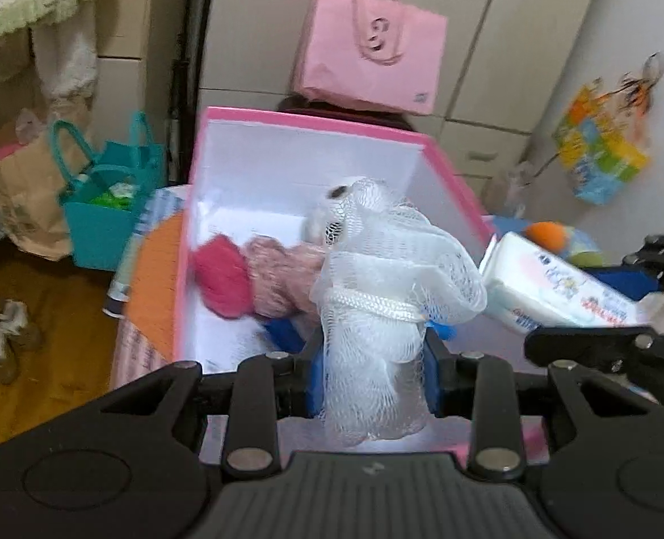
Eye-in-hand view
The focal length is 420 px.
Query: Of the two, the point at (22,166) and the point at (255,432), which one is farther back?
Result: the point at (22,166)
Query: Give me the range from the camera to the point at (126,34). Roughly is fine.
Result: approximately 35 in
Query: how much deeper in the frame is the point at (573,126) than the point at (280,159)
Roughly is fine.
Result: approximately 23 in
Query: 60 in — is the point at (158,90) closer than that to the camera? Return a boolean.
Result: true
Query: What's the depth of the point at (454,495) in this frame? Roughly is fine.
Result: approximately 2 in
Query: Measure the point at (454,495) to the point at (280,159), straight line. Roughly is fine.
Result: approximately 14 in
Query: What's the spatial distance between the point at (255,432) and the point at (573,126)? Roughly is fine.
Result: approximately 46 in
Query: How long would a straight line from the point at (126,34) to the point at (22,166) be? Roughly is fine.
Result: approximately 18 in
